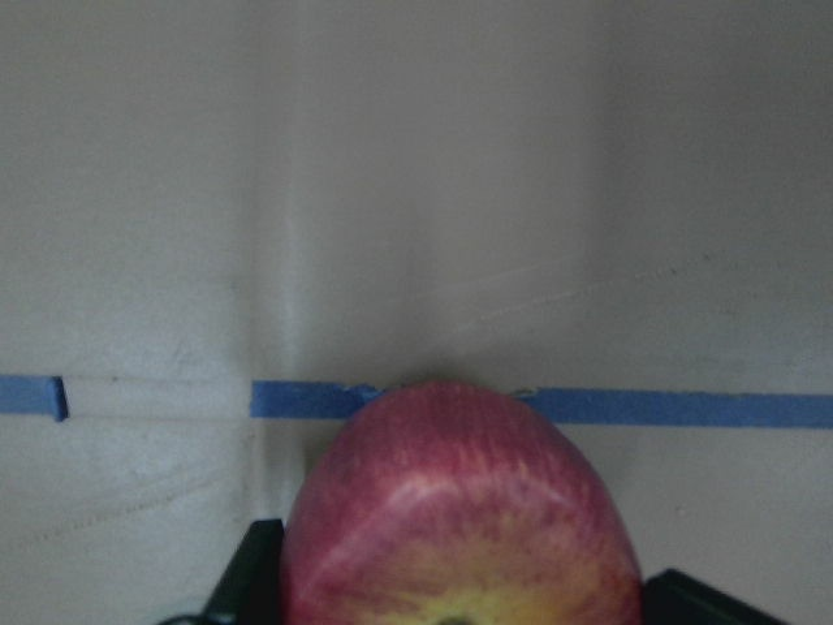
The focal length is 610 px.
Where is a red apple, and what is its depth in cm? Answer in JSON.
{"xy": [449, 508], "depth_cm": 11.3}
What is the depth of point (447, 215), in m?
0.155
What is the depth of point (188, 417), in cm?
15.7
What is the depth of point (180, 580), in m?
0.163
